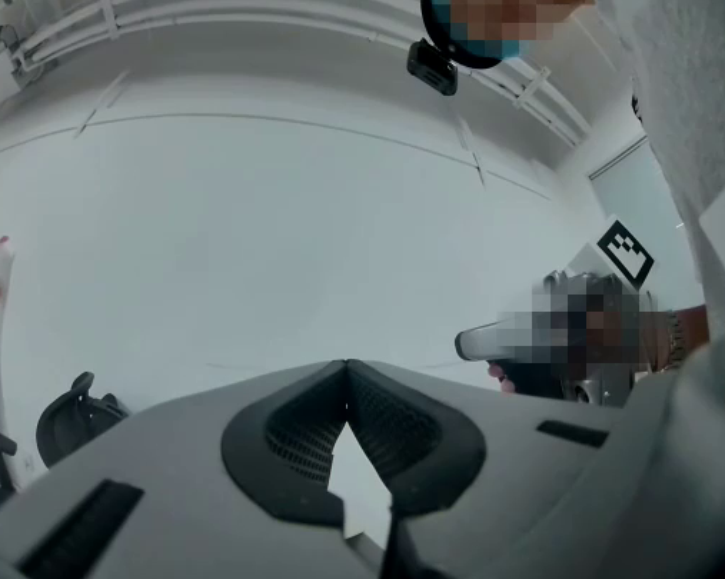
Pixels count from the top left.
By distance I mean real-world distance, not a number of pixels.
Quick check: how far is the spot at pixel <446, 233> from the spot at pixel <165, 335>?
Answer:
116.7 centimeters
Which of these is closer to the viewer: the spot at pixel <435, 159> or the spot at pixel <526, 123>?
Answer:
The spot at pixel <435, 159>
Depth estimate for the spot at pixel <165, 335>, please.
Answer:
53.3 centimeters
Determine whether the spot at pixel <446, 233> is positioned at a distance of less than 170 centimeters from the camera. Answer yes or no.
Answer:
Yes
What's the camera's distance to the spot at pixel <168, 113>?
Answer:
62.1 centimeters
